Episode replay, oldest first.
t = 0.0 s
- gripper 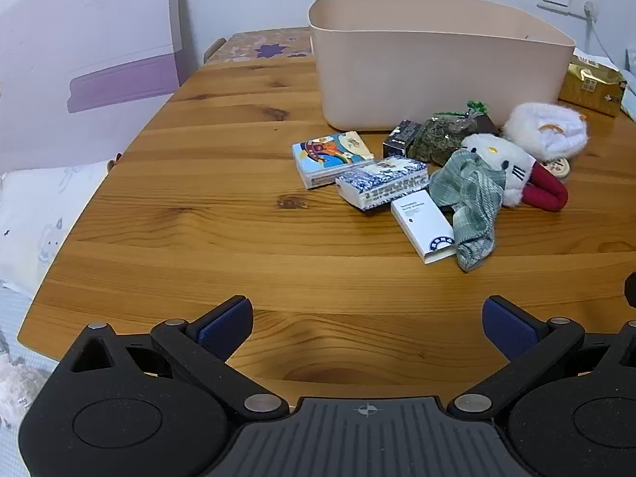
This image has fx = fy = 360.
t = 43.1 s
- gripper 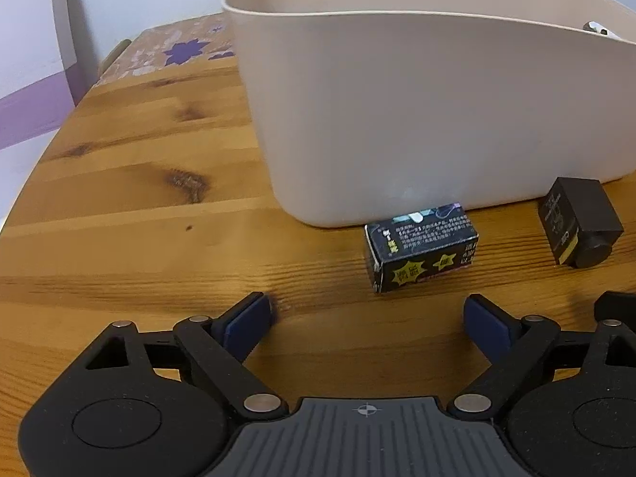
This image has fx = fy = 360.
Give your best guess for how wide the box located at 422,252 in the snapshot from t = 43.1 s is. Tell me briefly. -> Looks like 3.2 centimeters.
